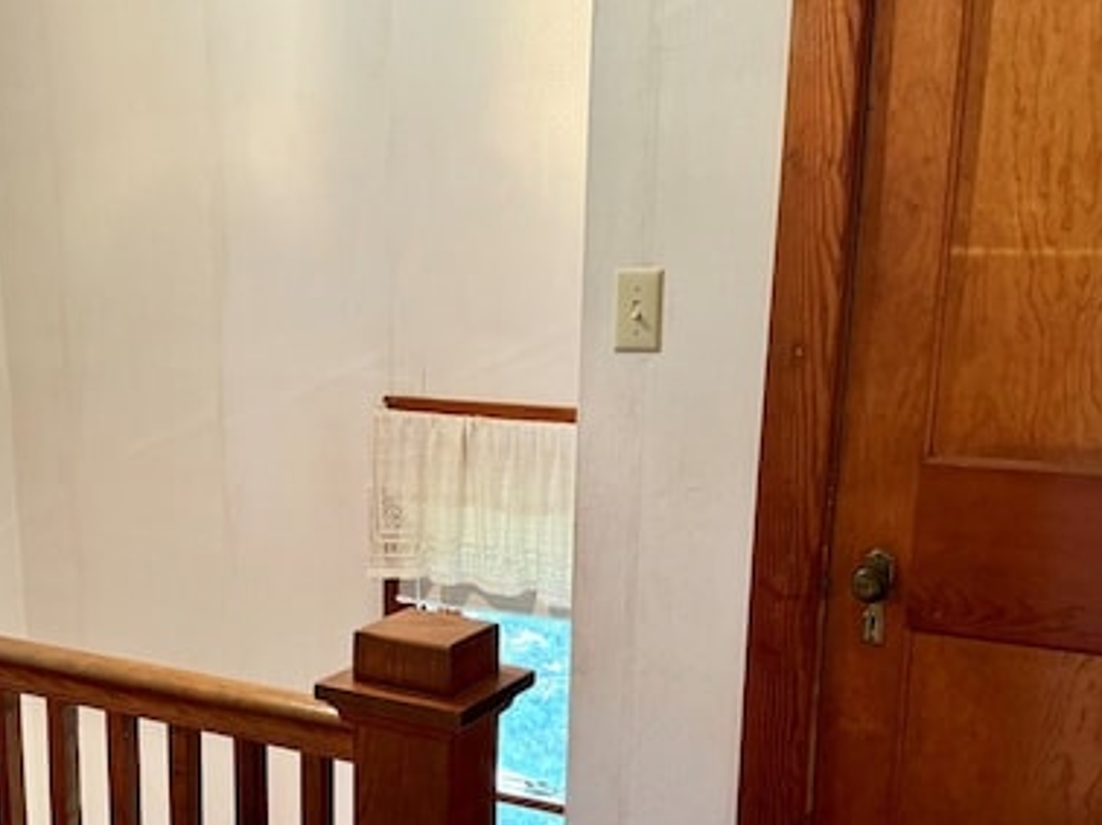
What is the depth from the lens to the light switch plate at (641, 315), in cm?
181.9
